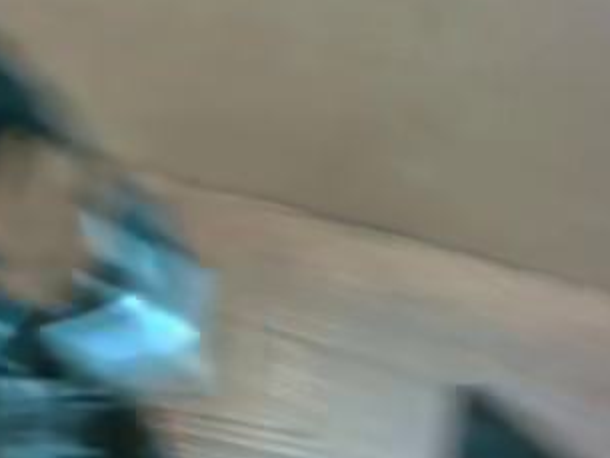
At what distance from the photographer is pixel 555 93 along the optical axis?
1.871 feet

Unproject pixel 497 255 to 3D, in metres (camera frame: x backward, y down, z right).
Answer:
(-0.751, 0.028, 0.214)

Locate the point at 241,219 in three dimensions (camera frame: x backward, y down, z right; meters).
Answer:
(-0.789, -0.013, -0.079)

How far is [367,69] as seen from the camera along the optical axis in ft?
2.017

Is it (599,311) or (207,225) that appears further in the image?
(207,225)

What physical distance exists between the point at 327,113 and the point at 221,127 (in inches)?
5.41

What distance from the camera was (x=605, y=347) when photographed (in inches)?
27.05

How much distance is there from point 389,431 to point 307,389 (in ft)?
0.283

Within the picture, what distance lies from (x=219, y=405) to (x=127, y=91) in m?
0.371

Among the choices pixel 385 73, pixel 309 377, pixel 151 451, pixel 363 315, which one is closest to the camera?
pixel 151 451

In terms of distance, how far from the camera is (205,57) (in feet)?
2.190

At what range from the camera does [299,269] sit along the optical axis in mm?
745

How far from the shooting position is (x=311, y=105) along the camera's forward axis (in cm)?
67.3

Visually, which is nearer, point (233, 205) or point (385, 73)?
point (385, 73)

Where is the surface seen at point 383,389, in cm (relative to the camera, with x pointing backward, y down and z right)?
(-65.7, 15.5, 7.5)

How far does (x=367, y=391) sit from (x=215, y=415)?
15.0cm

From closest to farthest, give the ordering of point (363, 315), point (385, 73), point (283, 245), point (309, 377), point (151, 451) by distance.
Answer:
1. point (151, 451)
2. point (385, 73)
3. point (309, 377)
4. point (363, 315)
5. point (283, 245)

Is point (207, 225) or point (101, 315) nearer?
point (101, 315)

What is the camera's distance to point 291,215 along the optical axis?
793 mm

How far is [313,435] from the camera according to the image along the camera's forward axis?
62.7cm

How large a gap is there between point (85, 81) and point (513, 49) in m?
0.489

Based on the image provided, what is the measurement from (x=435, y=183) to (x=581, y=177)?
14.1cm

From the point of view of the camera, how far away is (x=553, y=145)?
0.614 m
